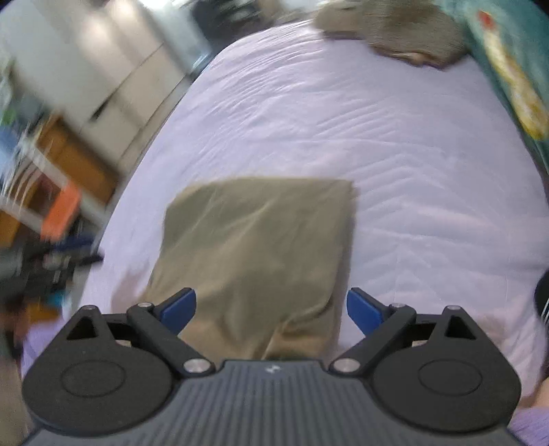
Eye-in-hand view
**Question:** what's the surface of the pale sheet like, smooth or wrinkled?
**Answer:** lightly wrinkled

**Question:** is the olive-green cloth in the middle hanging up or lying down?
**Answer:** it's lying down on the pale sheet.

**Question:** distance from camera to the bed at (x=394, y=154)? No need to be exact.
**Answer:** 298mm

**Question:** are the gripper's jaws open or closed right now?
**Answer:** they're open

